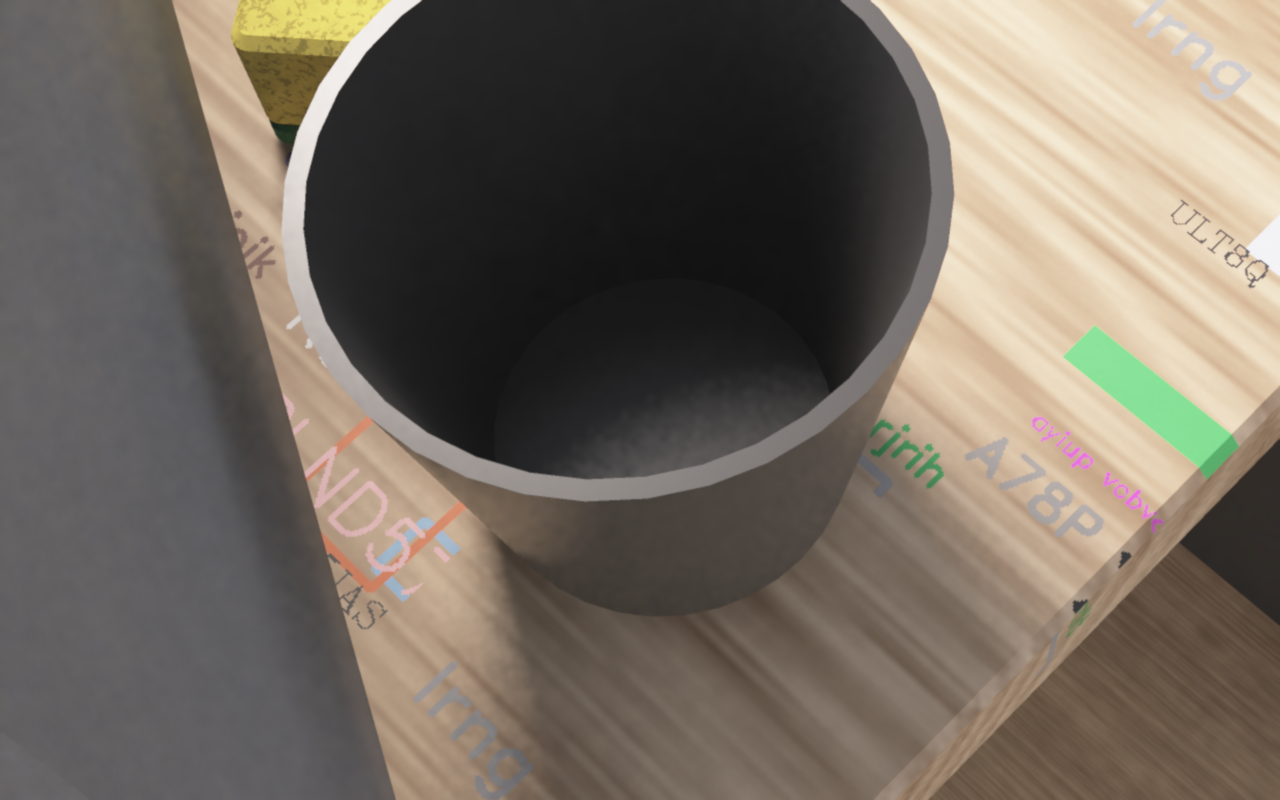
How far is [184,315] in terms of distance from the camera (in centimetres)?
29.4

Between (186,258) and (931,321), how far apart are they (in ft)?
0.432

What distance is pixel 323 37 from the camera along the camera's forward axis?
0.370 metres

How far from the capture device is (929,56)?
1.303 feet

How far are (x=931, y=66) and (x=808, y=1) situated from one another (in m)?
0.094

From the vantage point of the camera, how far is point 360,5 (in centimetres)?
37.3

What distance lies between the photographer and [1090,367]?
368 millimetres

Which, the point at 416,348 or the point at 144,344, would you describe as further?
the point at 416,348

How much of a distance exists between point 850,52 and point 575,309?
3.48 inches

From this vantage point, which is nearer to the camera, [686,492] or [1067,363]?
[686,492]

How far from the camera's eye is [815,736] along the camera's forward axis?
346mm

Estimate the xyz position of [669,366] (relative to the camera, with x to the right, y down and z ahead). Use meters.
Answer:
(0.005, -0.006, 0.371)

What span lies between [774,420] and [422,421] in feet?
0.233

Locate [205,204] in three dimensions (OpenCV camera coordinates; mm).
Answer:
(-73, -33, 361)

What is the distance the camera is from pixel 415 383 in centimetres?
32.9

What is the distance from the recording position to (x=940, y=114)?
292 mm

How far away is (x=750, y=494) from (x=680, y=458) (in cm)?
7.8

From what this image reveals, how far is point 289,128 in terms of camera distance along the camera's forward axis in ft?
1.302

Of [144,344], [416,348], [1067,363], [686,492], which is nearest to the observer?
[144,344]

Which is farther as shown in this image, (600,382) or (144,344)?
(600,382)

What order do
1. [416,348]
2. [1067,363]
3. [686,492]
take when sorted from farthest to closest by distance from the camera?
[1067,363] > [416,348] > [686,492]

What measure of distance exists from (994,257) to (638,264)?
0.206 ft

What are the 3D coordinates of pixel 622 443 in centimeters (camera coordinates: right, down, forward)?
(-0.3, 0.7, 36.6)
